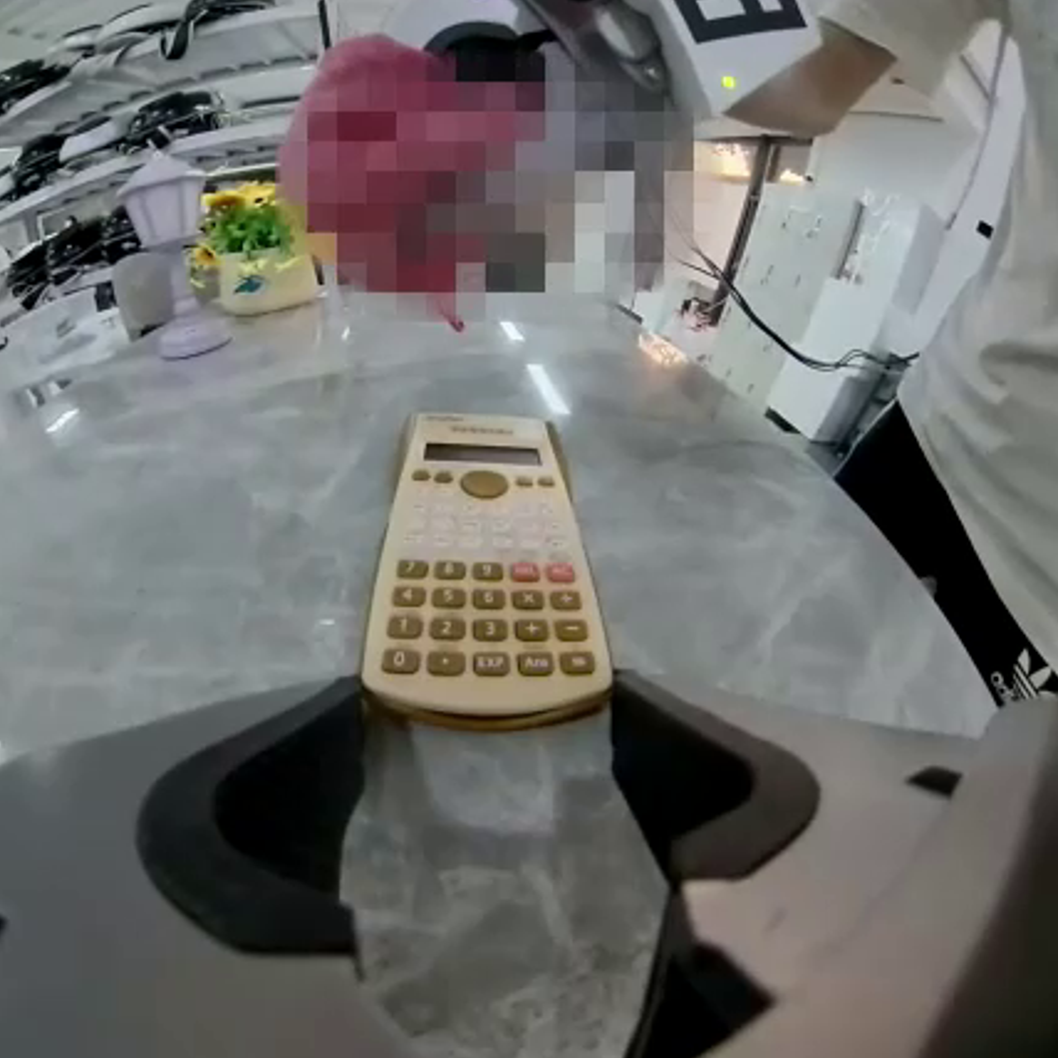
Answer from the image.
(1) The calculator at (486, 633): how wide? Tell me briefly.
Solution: 7.1 cm
